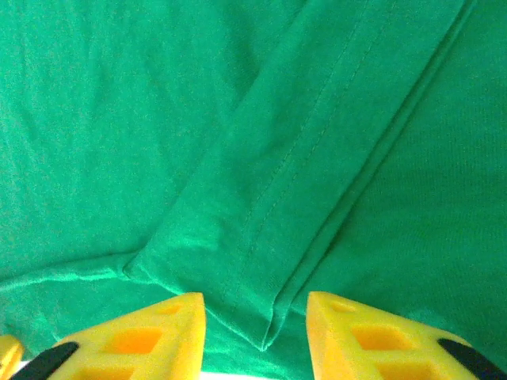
Moving straight along its axis, the tool tip reaches the level of the t-shirt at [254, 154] after 4.4 cm.
